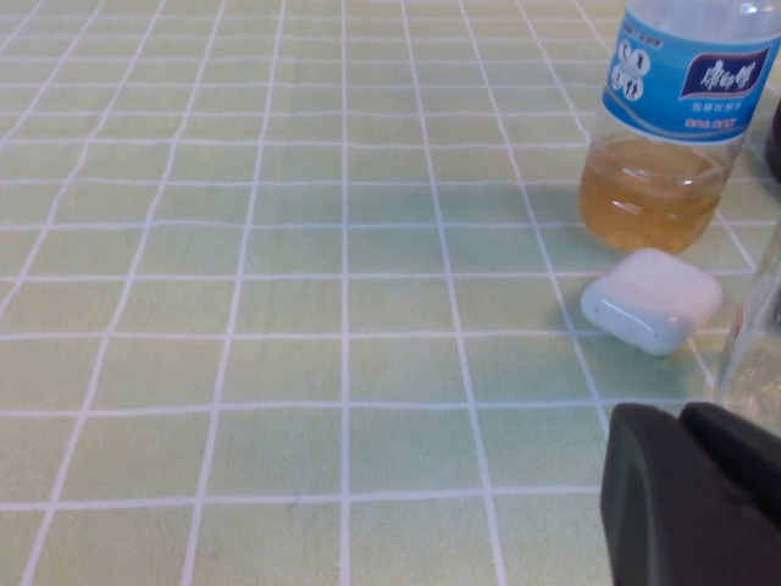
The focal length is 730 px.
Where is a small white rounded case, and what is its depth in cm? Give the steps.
Pixel: (653, 299)
Opposite edges: (607, 274), (698, 327)
Apparent size = sqrt((698 - 607)^2 + (327 - 274)^2) = 105 px
Real size ≈ 4.2 cm
Distance = focal length * real size / apparent size = 730 * 4.2 / 105 = 29.2 cm
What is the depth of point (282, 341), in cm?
30.5
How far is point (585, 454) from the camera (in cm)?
26.4
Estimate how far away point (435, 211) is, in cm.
38.0
